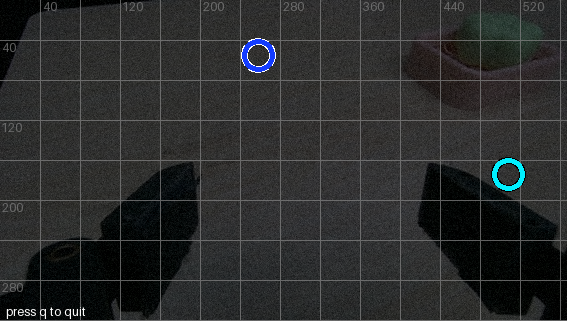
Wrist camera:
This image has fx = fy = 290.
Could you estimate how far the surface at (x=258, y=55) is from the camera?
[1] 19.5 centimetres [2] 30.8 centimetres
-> 2
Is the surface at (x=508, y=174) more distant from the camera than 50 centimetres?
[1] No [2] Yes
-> 1
